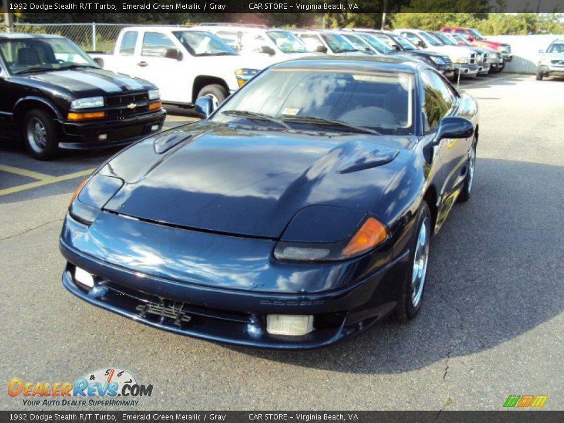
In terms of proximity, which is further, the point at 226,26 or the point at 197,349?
the point at 226,26

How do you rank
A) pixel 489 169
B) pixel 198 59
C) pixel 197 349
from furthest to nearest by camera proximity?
pixel 198 59 > pixel 489 169 > pixel 197 349

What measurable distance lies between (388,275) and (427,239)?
845 millimetres

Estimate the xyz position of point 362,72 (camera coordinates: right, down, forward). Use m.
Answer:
(0.61, -1.06, 4.24)

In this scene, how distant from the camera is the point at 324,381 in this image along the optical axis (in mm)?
2723

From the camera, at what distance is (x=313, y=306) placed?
2.51 metres

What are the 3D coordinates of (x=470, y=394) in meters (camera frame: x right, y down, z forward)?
(0.91, 0.88, 2.67)

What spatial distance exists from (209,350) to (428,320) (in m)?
1.32

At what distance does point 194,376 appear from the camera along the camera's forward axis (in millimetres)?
2734

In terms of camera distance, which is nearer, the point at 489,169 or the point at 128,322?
the point at 128,322

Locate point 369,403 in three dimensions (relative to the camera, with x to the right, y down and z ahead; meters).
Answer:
(0.40, 0.89, 2.57)

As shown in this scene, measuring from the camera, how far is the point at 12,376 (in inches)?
106

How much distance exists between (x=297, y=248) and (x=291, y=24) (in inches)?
1807

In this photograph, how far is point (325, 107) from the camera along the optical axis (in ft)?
13.3

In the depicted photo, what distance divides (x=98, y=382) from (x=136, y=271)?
1.88ft

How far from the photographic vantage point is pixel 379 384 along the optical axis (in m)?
2.71

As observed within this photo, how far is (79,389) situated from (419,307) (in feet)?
6.36

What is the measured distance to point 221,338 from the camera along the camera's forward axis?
8.45ft

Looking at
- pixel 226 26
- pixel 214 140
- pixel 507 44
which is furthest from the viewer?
pixel 507 44

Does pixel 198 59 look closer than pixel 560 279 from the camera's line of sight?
No

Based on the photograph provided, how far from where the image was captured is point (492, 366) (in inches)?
114

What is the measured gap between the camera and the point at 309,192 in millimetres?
2945

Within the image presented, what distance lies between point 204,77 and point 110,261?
8148 millimetres
